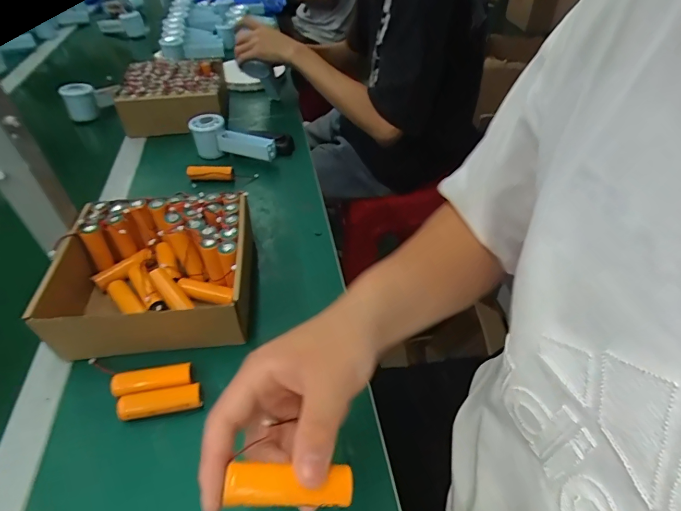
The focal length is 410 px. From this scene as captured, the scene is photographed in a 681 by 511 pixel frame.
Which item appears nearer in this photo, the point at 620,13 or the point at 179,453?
the point at 620,13

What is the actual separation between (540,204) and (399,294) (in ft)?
0.402

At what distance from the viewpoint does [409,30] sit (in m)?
0.658

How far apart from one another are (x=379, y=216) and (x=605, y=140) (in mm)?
752

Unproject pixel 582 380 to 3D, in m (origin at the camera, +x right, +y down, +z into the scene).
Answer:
(0.154, 0.080, 0.259)

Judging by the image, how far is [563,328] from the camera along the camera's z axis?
26.6 cm

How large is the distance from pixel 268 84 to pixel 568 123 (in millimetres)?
812

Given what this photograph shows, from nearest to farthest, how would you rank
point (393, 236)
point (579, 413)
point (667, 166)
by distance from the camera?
point (667, 166) → point (579, 413) → point (393, 236)

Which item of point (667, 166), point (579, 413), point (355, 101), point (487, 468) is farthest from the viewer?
point (355, 101)

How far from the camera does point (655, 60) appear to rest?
212mm

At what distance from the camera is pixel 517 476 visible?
33.3cm

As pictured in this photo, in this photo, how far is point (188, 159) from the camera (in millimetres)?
727

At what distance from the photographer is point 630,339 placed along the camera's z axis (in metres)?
0.220

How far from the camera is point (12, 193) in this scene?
41.9cm

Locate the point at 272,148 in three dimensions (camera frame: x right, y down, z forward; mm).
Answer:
(-114, -178, 679)

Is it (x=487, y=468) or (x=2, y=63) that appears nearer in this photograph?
(x=487, y=468)

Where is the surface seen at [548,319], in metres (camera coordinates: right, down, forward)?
(0.143, 0.044, 0.279)

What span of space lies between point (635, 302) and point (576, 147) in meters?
0.099

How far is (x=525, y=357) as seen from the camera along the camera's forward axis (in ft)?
0.996

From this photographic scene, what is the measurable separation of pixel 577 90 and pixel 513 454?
28.4cm

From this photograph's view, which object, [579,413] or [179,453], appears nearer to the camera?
[579,413]

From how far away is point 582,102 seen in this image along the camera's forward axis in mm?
251

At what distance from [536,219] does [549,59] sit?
0.110 m
